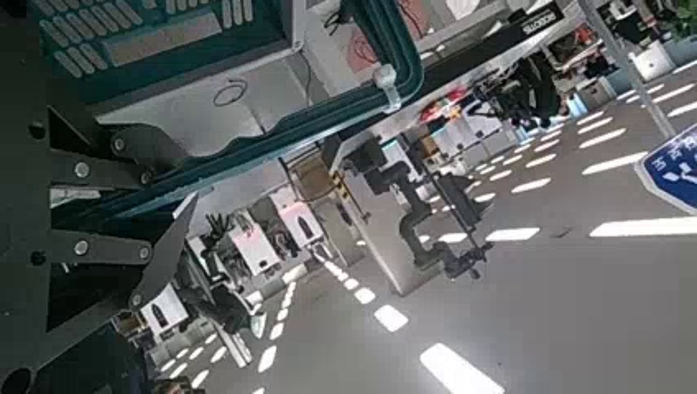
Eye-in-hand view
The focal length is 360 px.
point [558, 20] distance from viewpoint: 1.6 m
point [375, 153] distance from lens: 1.6 m
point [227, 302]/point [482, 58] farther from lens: point [227, 302]
